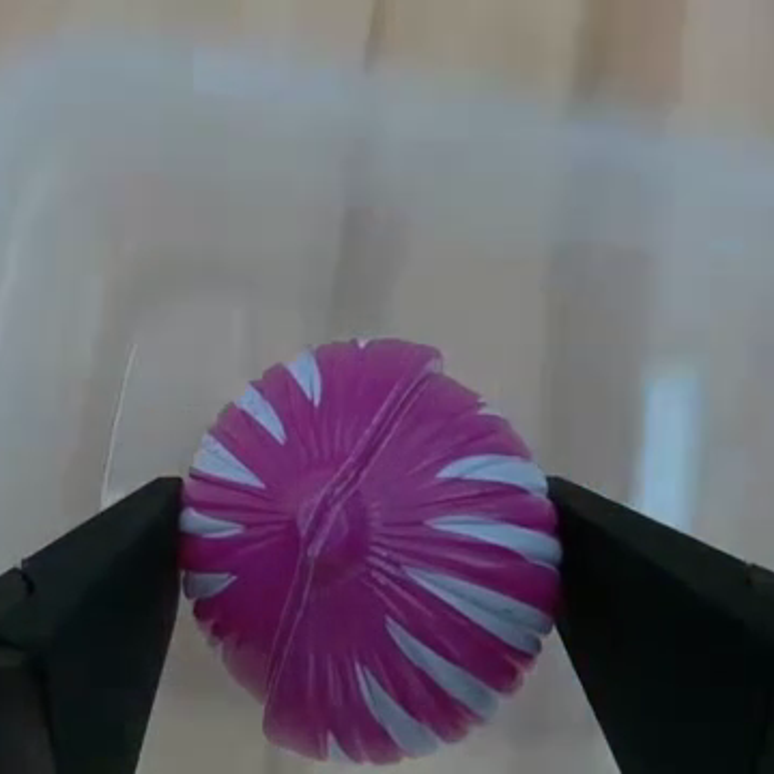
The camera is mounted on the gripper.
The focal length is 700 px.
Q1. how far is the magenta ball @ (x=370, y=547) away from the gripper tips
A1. My estimate: 2.4 cm.

